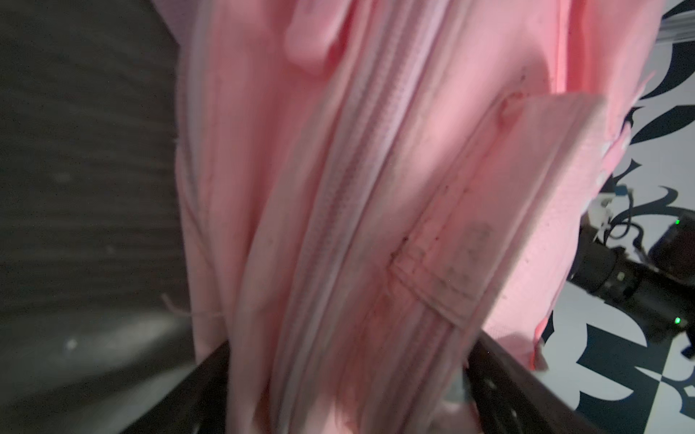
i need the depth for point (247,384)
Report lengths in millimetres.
It's roughly 74mm from the lens.
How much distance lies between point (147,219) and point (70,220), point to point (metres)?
0.016m or so.
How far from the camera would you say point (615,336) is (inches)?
That's 22.1in.
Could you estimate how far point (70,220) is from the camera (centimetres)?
Around 6.6cm.
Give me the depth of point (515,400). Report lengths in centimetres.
It's 6.7cm away.
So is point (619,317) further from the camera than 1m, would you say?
No
